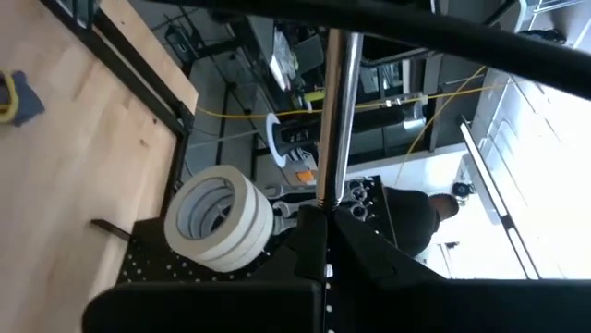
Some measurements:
Of the two, the shaft at column 334, row 110 and pixel column 520, row 130, which one is farther back? pixel column 520, row 130
What's the depth of pixel column 46, row 202 in this frame? (Unit: centimetres) 39.2
Which lies at the greater depth: pixel column 472, row 86 or pixel column 534, row 297? pixel column 472, row 86
Estimate the distance from the camera to pixel column 125, row 243. (Unit: centimetres) 49.9
What distance is there between pixel column 426, row 269 and pixel column 125, row 243? (Unit: centimetres) 55.4
In this image, is pixel column 172, row 38 over 300 cm away from the camera? nope
How far is pixel column 426, row 269 from me, looking through this camera? (Unit: centimetres) 6.2
